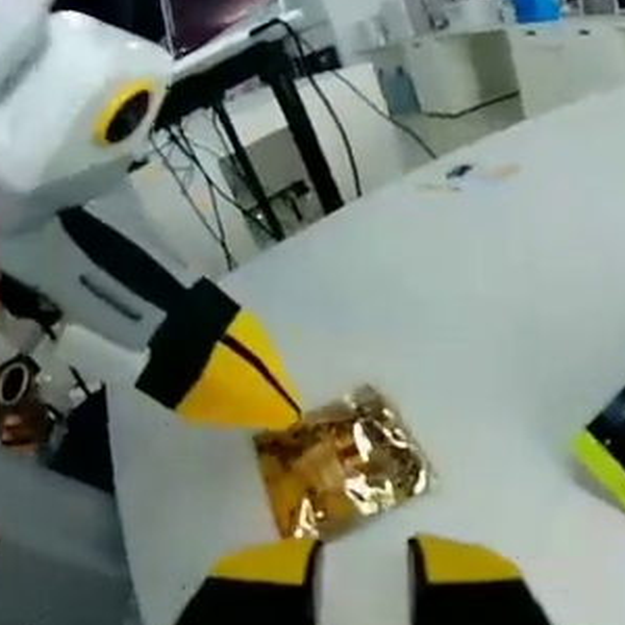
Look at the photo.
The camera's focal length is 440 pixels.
Find the depth of the small gold wrapper.
166 mm

Exceeds 90 mm in width: the small gold wrapper?
no

